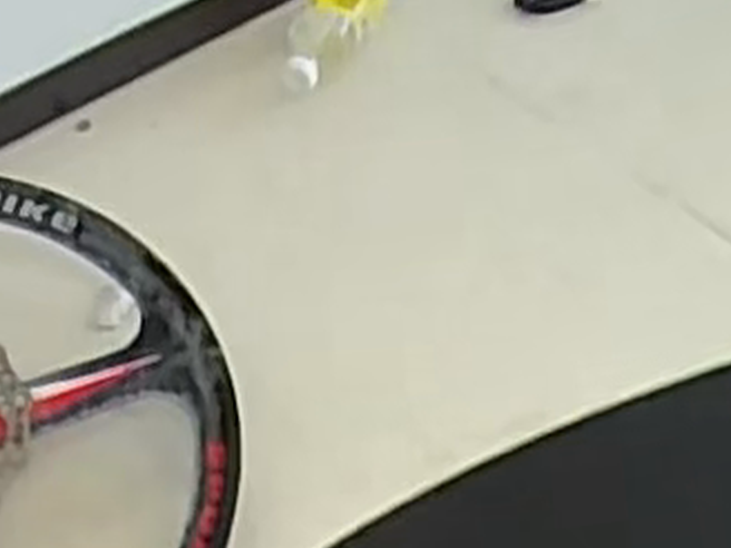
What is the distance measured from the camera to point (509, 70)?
4.351ft

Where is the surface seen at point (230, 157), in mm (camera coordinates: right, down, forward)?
(-119, -104, 1284)

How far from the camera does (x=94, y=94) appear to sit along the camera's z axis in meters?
1.302

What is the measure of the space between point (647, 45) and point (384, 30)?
25.6 centimetres

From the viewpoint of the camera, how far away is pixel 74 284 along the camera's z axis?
1.108 meters

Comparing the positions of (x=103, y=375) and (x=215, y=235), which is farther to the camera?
(x=215, y=235)

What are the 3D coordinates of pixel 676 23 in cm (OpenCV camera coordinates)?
(29.7, -24.0, 138.9)

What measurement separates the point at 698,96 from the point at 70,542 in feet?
2.343

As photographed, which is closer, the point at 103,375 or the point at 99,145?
the point at 103,375

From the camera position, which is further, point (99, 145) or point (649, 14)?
point (649, 14)

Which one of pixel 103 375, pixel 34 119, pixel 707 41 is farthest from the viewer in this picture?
pixel 707 41

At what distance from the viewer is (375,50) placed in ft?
4.186

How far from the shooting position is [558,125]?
1328 millimetres

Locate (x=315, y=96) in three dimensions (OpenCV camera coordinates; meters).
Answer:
(-0.044, -0.155, 1.268)

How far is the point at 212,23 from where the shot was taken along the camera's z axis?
52.11 inches

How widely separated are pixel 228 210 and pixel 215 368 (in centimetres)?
34.5

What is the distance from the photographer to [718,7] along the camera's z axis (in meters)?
1.396

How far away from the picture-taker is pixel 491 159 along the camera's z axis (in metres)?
1.316

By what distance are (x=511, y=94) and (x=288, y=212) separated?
0.230 m

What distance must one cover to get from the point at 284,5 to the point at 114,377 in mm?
494

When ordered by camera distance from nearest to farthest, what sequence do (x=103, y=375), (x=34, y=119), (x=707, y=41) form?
(x=103, y=375), (x=34, y=119), (x=707, y=41)

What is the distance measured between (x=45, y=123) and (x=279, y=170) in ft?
0.681

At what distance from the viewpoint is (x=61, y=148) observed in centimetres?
125.2
